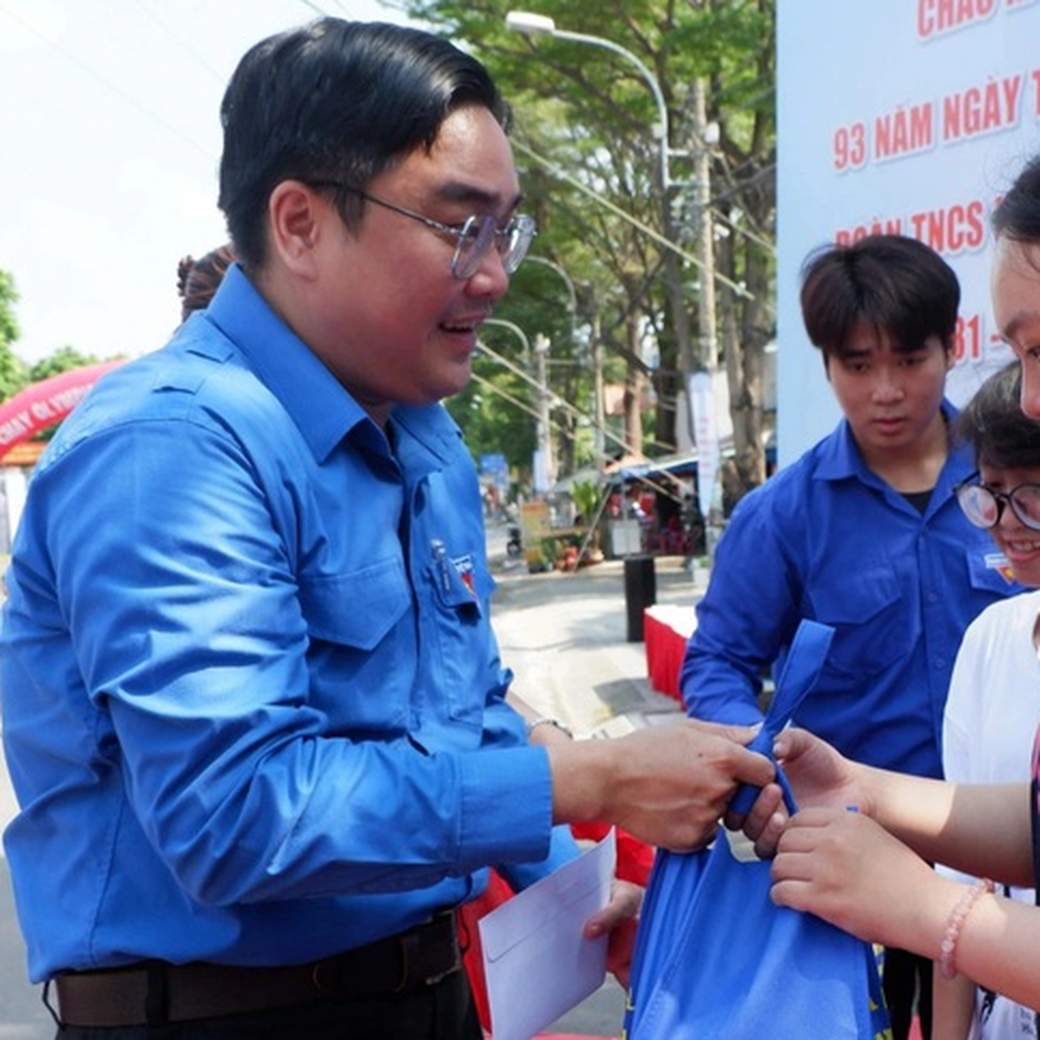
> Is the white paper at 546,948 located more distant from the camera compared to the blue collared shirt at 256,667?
yes
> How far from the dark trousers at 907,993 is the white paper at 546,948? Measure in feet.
2.1 feet
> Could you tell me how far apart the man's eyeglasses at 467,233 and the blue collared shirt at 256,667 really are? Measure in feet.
1.1 feet
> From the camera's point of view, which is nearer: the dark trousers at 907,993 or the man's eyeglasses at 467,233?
the man's eyeglasses
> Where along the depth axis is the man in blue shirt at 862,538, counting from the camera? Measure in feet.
7.0 feet
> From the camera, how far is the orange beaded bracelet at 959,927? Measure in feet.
4.0 feet
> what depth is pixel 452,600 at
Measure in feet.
4.9 feet
